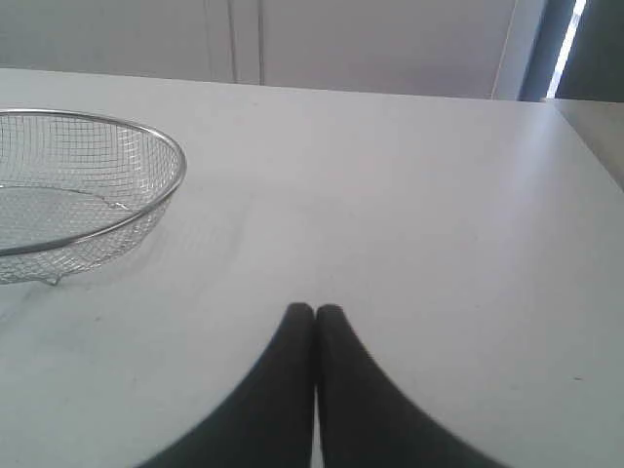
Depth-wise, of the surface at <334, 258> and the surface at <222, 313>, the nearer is the surface at <222, 313>.
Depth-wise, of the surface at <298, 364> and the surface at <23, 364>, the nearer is the surface at <298, 364>.
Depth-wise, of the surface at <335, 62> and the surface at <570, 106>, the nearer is the surface at <570, 106>.
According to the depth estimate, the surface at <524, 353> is 32.7cm from the camera.
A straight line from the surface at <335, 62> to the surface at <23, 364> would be 85.6cm long.
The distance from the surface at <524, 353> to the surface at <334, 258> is 15.4cm.
